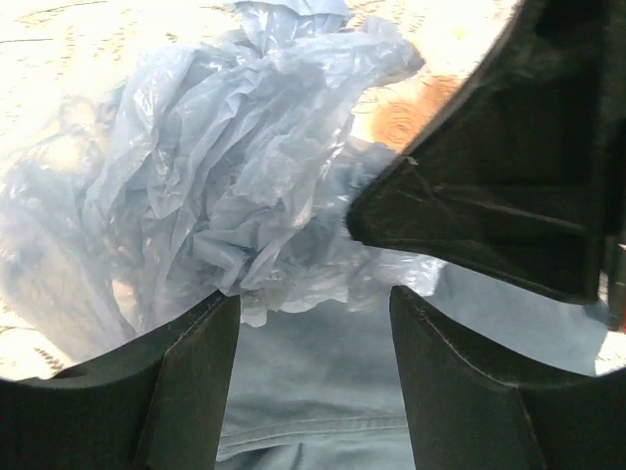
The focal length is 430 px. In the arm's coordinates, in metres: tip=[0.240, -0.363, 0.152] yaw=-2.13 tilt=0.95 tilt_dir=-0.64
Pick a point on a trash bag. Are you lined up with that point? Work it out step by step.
Trash bag: at (176, 200)
Going straight down, the gripper lands at: (314, 288)
Gap right in the picture: about -0.047 m
Gap up in the picture: about 0.030 m
Picture right, in the arm's axes = (cos(yaw), sin(yaw)) = (cos(-2.13), sin(-2.13)) = (-0.531, -0.848)
Picture up, in the arm's axes = (-sin(yaw), cos(yaw)) = (0.848, -0.531)
Move = gap right * picture right + gap up * picture up = -0.047 * (-0.531, -0.848) + 0.030 * (0.848, -0.531) = (0.050, 0.024) m
Goal = tip + move = (0.240, -0.363) + (0.050, 0.024) = (0.290, -0.339) m
Distance to move = sqrt(0.050^2 + 0.024^2) = 0.055 m
Lined up (within 0.02 m)? 0.055 >= 0.02, so no
